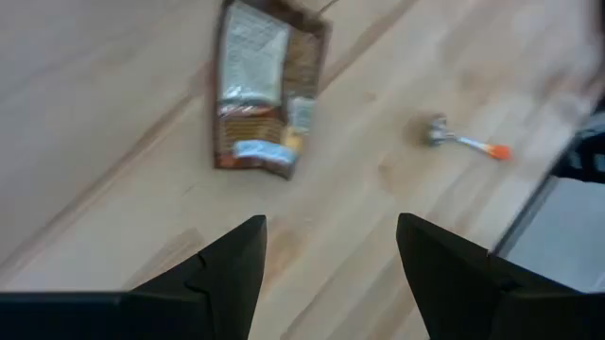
Comparing the spot at column 66, row 245 with the spot at column 551, row 105, the object at greater depth is the spot at column 551, row 105.
Comparing the spot at column 46, row 242 with the spot at column 308, row 166, the object at greater depth is the spot at column 308, row 166.
Comparing the spot at column 319, row 72 with the packet at column 266, row 94, the object at greater depth is the spot at column 319, row 72.
Comparing the spot at column 331, row 212 with the spot at column 34, row 194, the object at greater depth is the spot at column 331, row 212.
The actual distance between the packet at column 266, row 94 and the spot at column 551, row 105 is close to 42cm.
